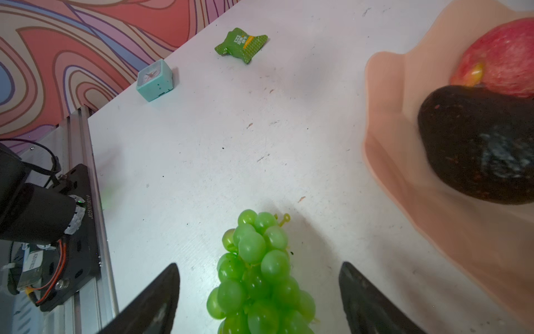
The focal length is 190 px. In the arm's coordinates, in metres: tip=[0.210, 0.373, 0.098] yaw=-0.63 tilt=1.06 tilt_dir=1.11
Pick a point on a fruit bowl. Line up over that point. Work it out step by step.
Fruit bowl: pixel (479, 232)
Where the gripper would land: (264, 275)
Error right in the image ≈ 0.143 m
Error up in the image ≈ 0.024 m
Image right, in the arm's axes = (cos(yaw), sin(yaw)) = (cos(-0.63), sin(-0.63)) = (0.808, -0.589)
Image up, in the arm's axes = (-sin(yaw), cos(yaw)) = (0.589, 0.808)
Move = error right × image right + error up × image up = 0.143 × (0.808, -0.589) + 0.024 × (0.589, 0.808) = (0.130, -0.065) m
New position = tip + move = (0.210, 0.373) + (0.130, -0.065) = (0.340, 0.308) m
Distance to move = √(0.130² + (-0.065)²) = 0.145 m
Already lined up (within 0.02 m)? 0.145 ≥ 0.02, so no
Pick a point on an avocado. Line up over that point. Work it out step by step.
Avocado: pixel (475, 123)
Where the gripper would land: (264, 275)
Error right in the image ≈ 0.142 m
Error up in the image ≈ 0.078 m
Image right, in the arm's axes = (cos(yaw), sin(yaw)) = (cos(-0.63), sin(-0.63)) = (0.808, -0.589)
Image up, in the arm's axes = (-sin(yaw), cos(yaw)) = (0.589, 0.808)
Move = error right × image right + error up × image up = 0.142 × (0.808, -0.589) + 0.078 × (0.589, 0.808) = (0.161, -0.021) m
New position = tip + move = (0.210, 0.373) + (0.161, -0.021) = (0.371, 0.352) m
Distance to move = √(0.161² + (-0.021)²) = 0.162 m
Already lined up (within 0.02 m)? 0.162 ≥ 0.02, so no
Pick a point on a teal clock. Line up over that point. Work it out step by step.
Teal clock: pixel (154, 77)
Where the gripper would land: (264, 275)
Error right in the image ≈ -0.213 m
Error up in the image ≈ 0.314 m
Image right, in the arm's axes = (cos(yaw), sin(yaw)) = (cos(-0.63), sin(-0.63)) = (0.808, -0.589)
Image up, in the arm's axes = (-sin(yaw), cos(yaw)) = (0.589, 0.808)
Move = error right × image right + error up × image up = -0.213 × (0.808, -0.589) + 0.314 × (0.589, 0.808) = (0.013, 0.379) m
New position = tip + move = (0.210, 0.373) + (0.013, 0.379) = (0.223, 0.752) m
Distance to move = √(0.013² + 0.379²) = 0.379 m
Already lined up (within 0.02 m)? 0.379 ≥ 0.02, so no
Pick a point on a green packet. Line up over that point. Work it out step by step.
Green packet: pixel (240, 44)
Where the gripper would land: (264, 275)
Error right in the image ≈ -0.047 m
Error up in the image ≈ 0.347 m
Image right, in the arm's axes = (cos(yaw), sin(yaw)) = (cos(-0.63), sin(-0.63)) = (0.808, -0.589)
Image up, in the arm's axes = (-sin(yaw), cos(yaw)) = (0.589, 0.808)
Move = error right × image right + error up × image up = -0.047 × (0.808, -0.589) + 0.347 × (0.589, 0.808) = (0.166, 0.308) m
New position = tip + move = (0.210, 0.373) + (0.166, 0.308) = (0.376, 0.681) m
Distance to move = √(0.166² + 0.308²) = 0.350 m
Already lined up (within 0.02 m)? 0.350 ≥ 0.02, so no
